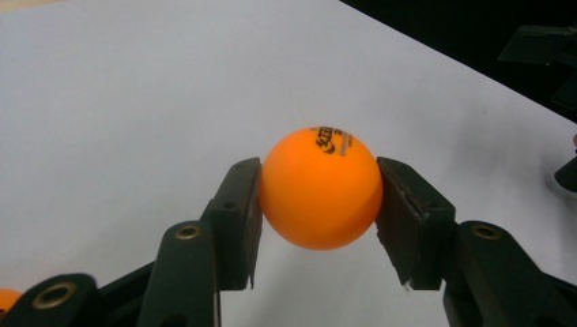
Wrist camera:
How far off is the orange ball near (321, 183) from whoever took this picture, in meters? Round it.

0.07 meters

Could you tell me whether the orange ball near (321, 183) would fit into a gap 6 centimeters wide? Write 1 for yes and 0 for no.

1

